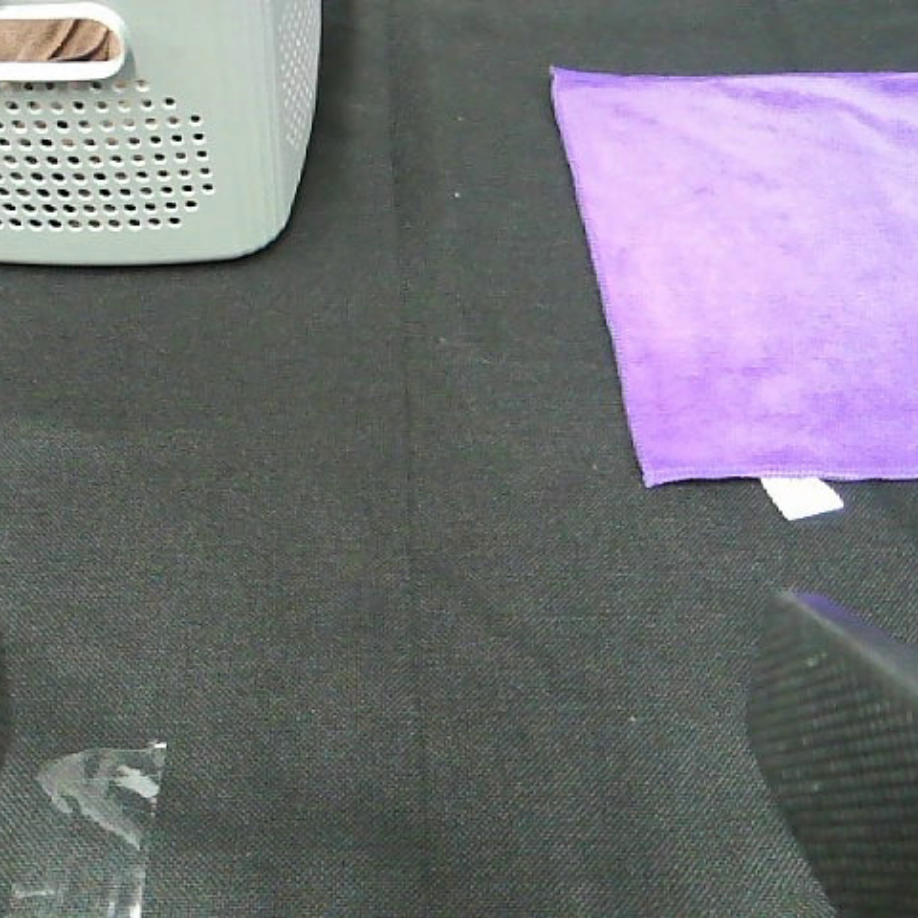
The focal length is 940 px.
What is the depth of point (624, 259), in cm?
52.1
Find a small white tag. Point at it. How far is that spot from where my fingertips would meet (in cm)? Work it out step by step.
Where the fingertips would meet: pixel (380, 665), depth ~ 12.1 cm
Small white tag: pixel (802, 498), depth ~ 42.9 cm
Forward = object depth - fingertip depth = 42.9 - 12.1 = 30.8 cm
Right of the fingertips ~ 19.0 cm
Down from the fingertips ~ 0.5 cm
Distance = sqrt(forward**2 + right**2 + down**2) = sqrt(30.8**2 + 19.0**2 + 0.5**2) = 36.2 cm
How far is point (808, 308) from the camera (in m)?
0.500
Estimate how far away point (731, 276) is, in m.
0.514
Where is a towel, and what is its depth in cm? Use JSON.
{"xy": [790, 228], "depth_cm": 53.5}
